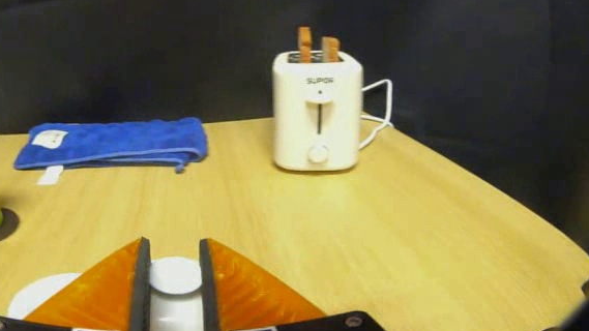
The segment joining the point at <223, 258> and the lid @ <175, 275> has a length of 22 mm.
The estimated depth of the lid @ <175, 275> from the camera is 127 mm.
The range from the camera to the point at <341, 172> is 478 mm.
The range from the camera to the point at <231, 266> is 134 mm.
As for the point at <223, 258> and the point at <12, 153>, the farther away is the point at <12, 153>.
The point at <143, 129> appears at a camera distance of 540 mm.
